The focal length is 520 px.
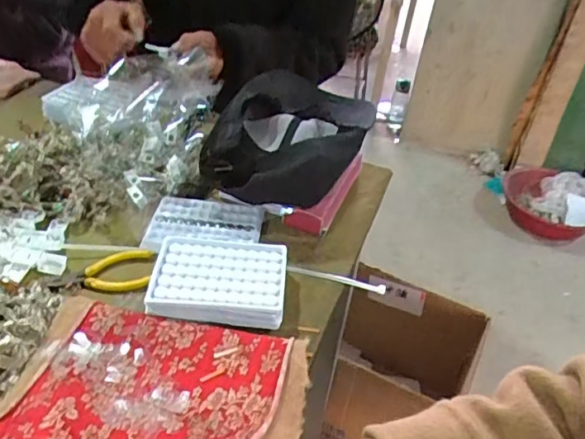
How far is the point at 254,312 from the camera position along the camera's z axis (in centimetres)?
48.4

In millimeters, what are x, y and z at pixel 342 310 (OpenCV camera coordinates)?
(81, 149, 851)

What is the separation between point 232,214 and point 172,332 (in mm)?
192

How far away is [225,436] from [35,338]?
192 millimetres

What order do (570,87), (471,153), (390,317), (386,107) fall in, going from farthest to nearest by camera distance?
(386,107) > (471,153) > (570,87) > (390,317)

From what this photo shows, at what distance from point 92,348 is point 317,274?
23.5 cm

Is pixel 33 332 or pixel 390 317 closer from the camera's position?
pixel 33 332

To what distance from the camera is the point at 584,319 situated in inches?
61.22

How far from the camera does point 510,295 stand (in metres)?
1.549

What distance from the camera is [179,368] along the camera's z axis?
1.472 ft

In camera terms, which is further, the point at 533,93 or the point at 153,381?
the point at 533,93

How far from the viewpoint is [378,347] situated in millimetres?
1274

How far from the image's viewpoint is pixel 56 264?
54.6 cm

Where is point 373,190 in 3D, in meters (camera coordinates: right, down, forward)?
(0.108, -0.039, 0.694)

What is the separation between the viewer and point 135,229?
59.4 centimetres

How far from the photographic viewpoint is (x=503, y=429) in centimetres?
29.5

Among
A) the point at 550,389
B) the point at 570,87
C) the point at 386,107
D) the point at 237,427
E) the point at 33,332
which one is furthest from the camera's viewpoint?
the point at 386,107

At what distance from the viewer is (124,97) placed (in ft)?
2.002

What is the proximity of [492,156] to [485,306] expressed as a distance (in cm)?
77.1

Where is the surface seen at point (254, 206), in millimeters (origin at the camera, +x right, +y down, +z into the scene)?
(-44, -15, 614)

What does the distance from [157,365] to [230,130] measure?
0.272 meters

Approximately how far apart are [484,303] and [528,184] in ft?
2.004
